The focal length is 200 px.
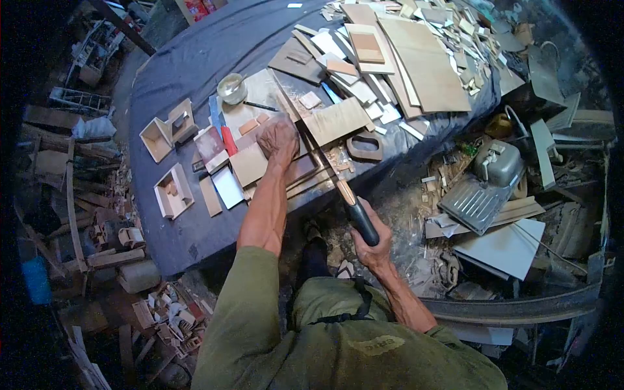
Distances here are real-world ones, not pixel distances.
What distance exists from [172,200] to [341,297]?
1.977 ft

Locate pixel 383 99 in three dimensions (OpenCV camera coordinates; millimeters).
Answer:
(189, -276, 522)

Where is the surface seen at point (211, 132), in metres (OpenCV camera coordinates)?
(-0.312, -0.177, 0.501)

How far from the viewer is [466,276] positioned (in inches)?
42.81

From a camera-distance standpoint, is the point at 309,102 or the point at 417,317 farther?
the point at 309,102

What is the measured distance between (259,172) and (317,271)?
2.406ft

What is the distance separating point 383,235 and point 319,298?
0.889ft

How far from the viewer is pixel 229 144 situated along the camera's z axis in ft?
1.653

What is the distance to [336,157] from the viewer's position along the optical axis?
535 mm

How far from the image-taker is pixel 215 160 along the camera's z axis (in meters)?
0.480

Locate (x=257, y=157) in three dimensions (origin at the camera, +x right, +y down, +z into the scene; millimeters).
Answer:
(-153, -89, 475)

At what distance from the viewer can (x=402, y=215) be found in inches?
50.26

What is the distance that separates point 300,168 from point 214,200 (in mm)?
268

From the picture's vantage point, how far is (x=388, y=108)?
1.807 ft

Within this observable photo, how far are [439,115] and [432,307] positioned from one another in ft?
3.897

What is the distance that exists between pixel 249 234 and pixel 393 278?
276mm

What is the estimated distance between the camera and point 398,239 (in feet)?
4.165

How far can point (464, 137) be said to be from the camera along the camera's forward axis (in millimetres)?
1281

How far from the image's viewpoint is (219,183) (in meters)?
0.521
